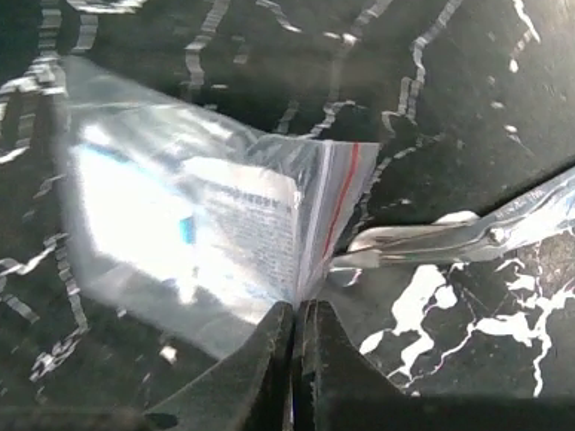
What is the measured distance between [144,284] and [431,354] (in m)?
0.108

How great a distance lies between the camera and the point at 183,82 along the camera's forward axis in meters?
0.193

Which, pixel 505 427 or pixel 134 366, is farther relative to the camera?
pixel 134 366

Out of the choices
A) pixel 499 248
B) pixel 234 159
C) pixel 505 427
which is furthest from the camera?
pixel 499 248

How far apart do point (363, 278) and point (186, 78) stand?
0.088 metres

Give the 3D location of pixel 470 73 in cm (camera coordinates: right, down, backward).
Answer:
(5.2, -4.1, -16.6)

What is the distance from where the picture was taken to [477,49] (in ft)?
0.536

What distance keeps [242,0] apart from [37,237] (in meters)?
0.124

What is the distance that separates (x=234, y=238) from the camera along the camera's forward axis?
166mm

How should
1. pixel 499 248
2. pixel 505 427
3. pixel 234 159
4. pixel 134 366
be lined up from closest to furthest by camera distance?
pixel 505 427
pixel 234 159
pixel 499 248
pixel 134 366

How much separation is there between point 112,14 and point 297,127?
6.9cm

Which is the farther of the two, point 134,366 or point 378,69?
point 134,366

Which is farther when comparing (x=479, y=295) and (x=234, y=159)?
(x=479, y=295)

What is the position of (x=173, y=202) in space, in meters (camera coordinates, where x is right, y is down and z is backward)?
(-0.033, -0.004, -0.173)

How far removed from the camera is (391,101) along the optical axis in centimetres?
17.5

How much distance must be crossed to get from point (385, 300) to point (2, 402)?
0.192 metres

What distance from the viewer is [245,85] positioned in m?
0.187

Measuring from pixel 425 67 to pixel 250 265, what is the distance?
0.076 m

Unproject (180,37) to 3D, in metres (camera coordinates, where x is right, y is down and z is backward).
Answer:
(-0.033, -0.055, -0.188)

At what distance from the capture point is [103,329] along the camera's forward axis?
0.241 metres

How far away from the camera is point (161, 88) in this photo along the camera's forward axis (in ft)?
0.643

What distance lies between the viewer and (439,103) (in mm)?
172

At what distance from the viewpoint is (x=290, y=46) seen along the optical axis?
17.9 cm
